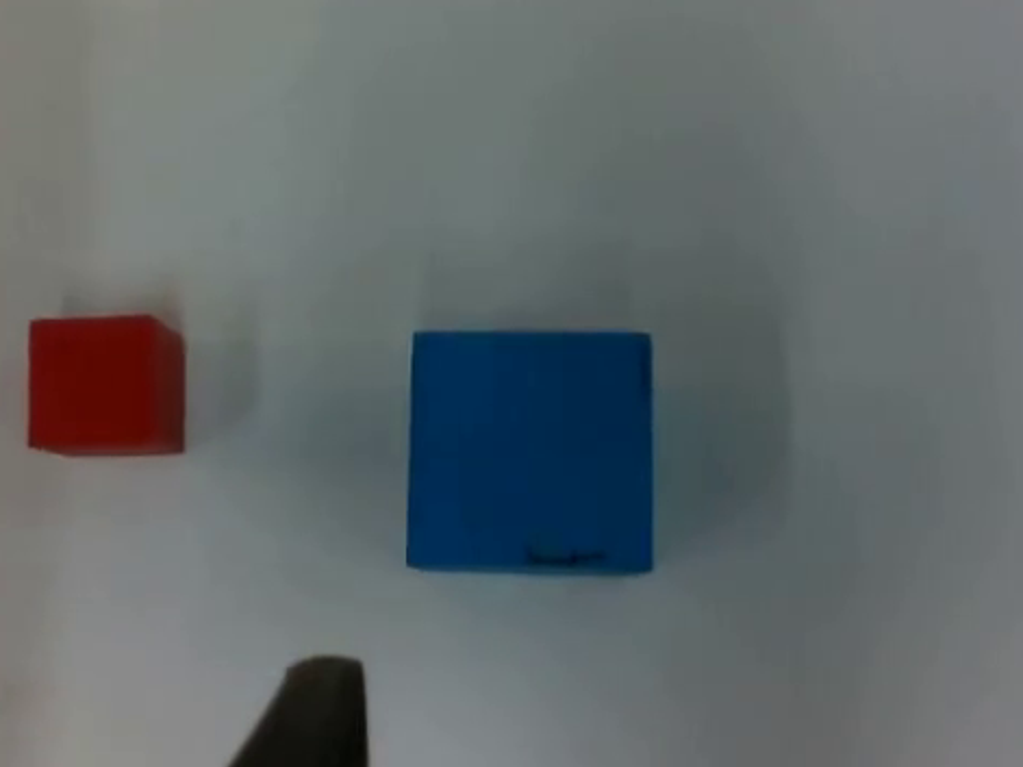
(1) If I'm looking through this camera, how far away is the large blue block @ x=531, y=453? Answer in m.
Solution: 0.268 meters from the camera.
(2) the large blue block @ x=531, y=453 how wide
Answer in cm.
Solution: It's about 4.9 centimeters across.
